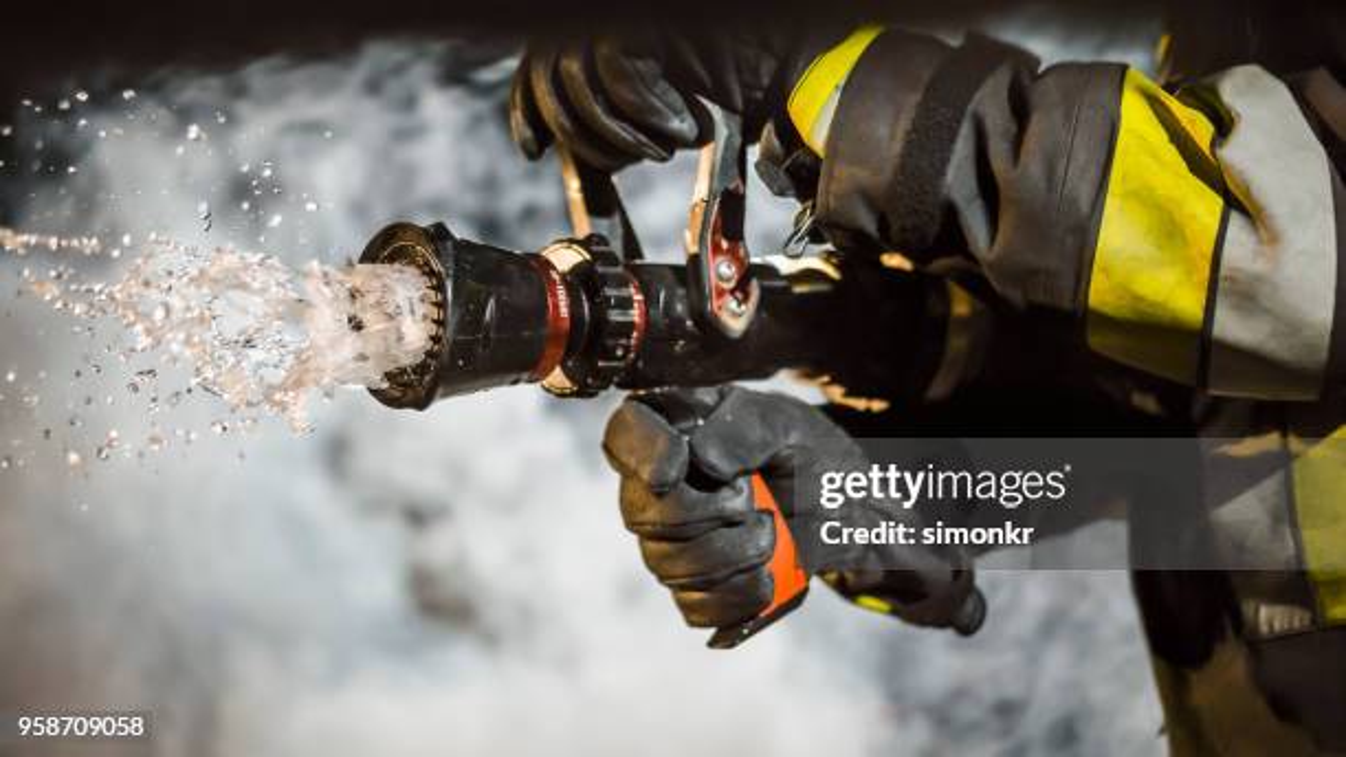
**Question:** Tell me how far into the scene the protective sleeve at x=1105, y=201 sits, measured from the camera. Use m.
**Answer:** I'd estimate 0.911 metres.

**Question:** How wide should I open the fingers to get around the yellow reflective stripe at x=1155, y=236, in m?
**Answer:** About 0.059 metres.

**Question:** Compute the norm of the vector from the black glove at x=726, y=524 to the metal fitting on hose at x=601, y=317. Use m.
**Answer:** Close to 0.159 metres.

**Question:** narrower than 0.3 metres, the black glove at x=726, y=524? (Y/N)
**Answer:** Y.

**Question:** Given the yellow reflective stripe at x=1155, y=236 and the black glove at x=726, y=524, return the one farther from the camera.
**Answer:** The black glove is farther.

